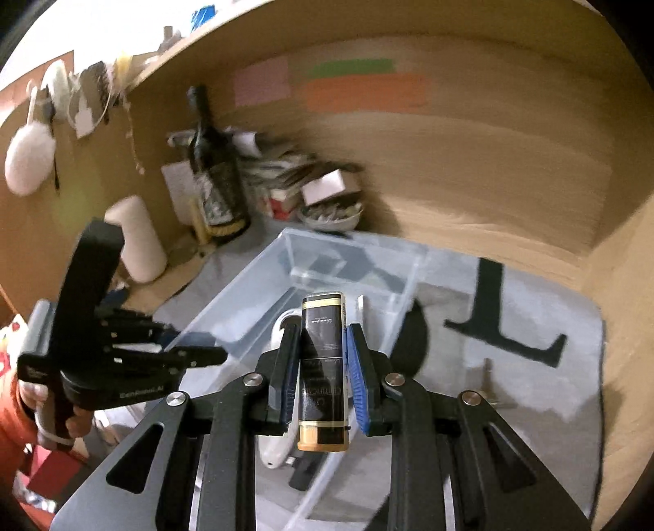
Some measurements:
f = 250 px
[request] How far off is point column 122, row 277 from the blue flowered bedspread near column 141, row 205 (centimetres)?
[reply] This image doesn't seem to have a blue flowered bedspread in it.
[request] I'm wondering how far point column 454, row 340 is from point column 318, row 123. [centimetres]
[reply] about 37.1 centimeters
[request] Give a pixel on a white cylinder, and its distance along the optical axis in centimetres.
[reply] column 138, row 241, 32.1 centimeters
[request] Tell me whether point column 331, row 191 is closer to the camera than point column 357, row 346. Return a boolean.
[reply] false
